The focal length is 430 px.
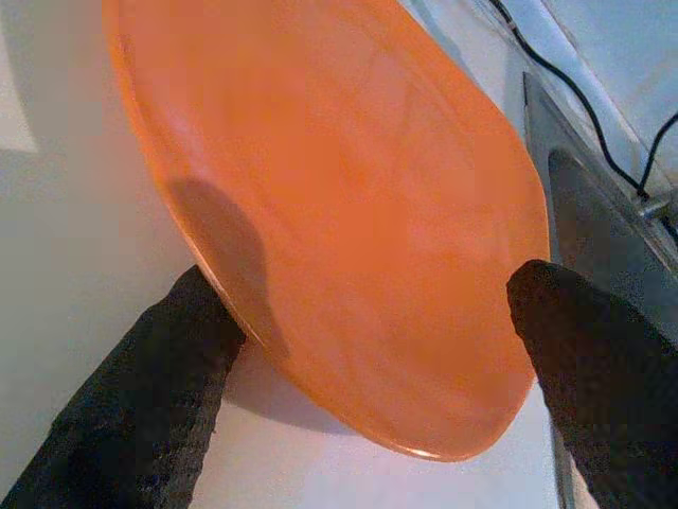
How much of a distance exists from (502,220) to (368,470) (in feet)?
0.484

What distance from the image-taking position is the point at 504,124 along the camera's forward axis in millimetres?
233

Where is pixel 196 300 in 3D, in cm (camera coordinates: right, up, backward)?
(-2.5, -0.7, -7.6)

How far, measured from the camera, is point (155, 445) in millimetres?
61

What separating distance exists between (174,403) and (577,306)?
0.236ft

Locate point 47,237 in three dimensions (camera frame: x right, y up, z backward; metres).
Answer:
(-0.059, 0.005, -0.087)

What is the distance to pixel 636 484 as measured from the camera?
6.1cm

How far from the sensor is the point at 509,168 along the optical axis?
0.742 feet

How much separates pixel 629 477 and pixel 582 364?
1.8cm

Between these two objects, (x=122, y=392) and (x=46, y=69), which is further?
(x=46, y=69)

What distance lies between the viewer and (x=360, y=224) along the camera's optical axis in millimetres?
142

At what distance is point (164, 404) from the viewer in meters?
0.064

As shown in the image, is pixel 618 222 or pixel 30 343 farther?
pixel 618 222

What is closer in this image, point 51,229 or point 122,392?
point 122,392

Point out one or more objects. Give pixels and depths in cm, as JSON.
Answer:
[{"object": "plate", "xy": [349, 213], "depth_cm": 14.0}]

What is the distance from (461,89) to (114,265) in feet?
0.659

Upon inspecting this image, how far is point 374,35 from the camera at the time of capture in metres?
0.204

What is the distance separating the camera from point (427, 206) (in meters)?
0.180
